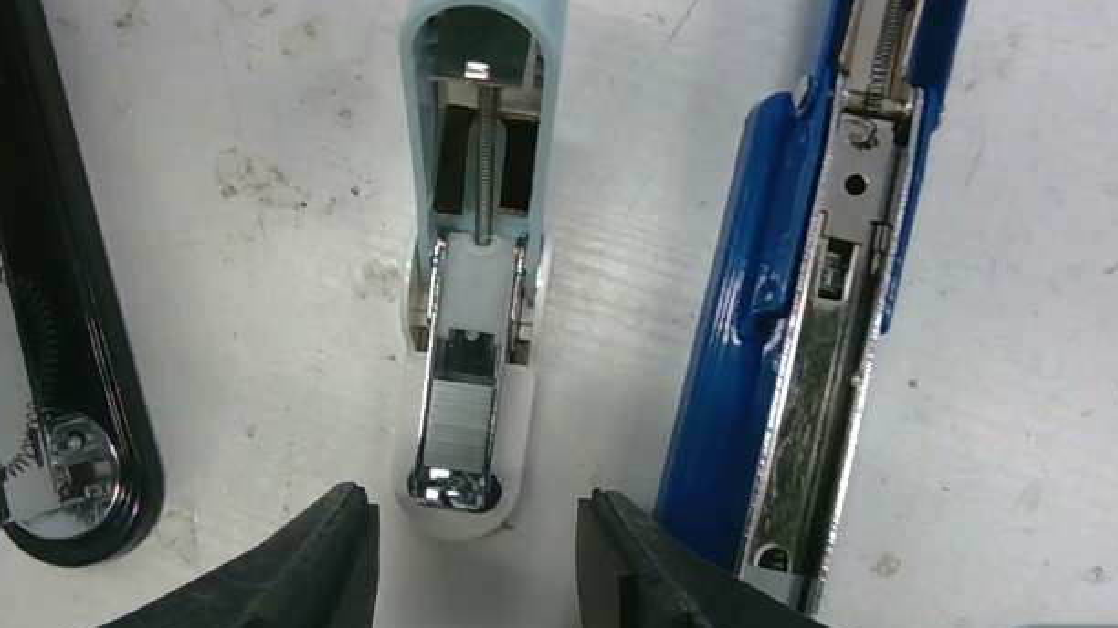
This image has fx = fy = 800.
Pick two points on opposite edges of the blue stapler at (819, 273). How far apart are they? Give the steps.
Physical size: about 3.6 cm
Edges: (719, 248), (896, 292)
Apparent size = sqrt((896 - 719)^2 + (292 - 248)^2) = 182 px
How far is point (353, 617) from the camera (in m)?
0.133
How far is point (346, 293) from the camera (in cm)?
17.3
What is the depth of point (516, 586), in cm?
17.3
